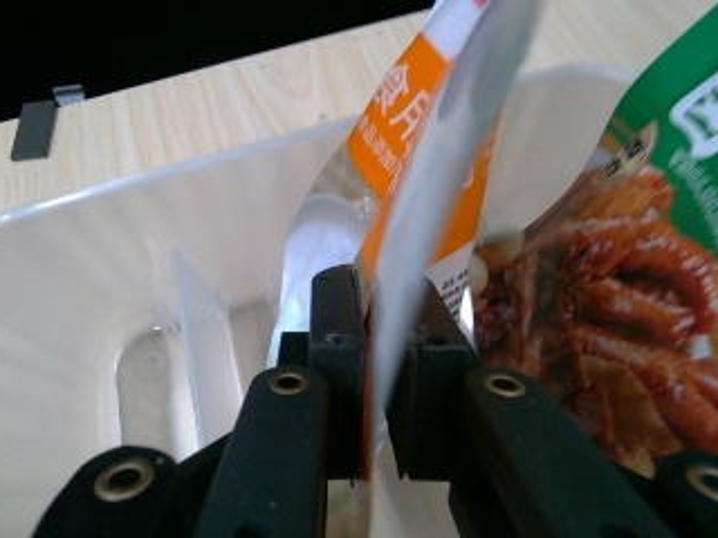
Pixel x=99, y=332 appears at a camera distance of 8 inches.
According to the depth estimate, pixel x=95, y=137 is 11 inches from the camera.
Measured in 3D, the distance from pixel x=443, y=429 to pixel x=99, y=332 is 7 inches.
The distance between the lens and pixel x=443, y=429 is 3 inches.
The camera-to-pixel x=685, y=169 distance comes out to 6 inches.
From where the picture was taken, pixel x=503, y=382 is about 3 inches away.
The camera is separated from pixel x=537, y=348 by 7 inches.
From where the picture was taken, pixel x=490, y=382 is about 3 inches away.
